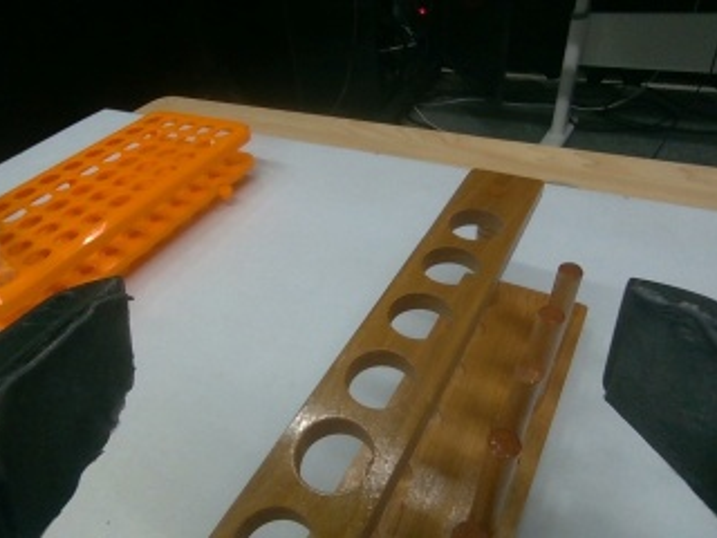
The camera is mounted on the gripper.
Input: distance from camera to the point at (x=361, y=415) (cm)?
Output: 14.7
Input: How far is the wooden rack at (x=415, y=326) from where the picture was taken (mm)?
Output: 286
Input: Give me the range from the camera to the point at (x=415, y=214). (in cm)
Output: 36.9
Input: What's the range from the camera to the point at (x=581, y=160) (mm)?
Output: 443
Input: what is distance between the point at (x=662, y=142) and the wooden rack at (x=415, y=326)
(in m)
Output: 1.662
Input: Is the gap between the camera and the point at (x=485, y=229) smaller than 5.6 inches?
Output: no
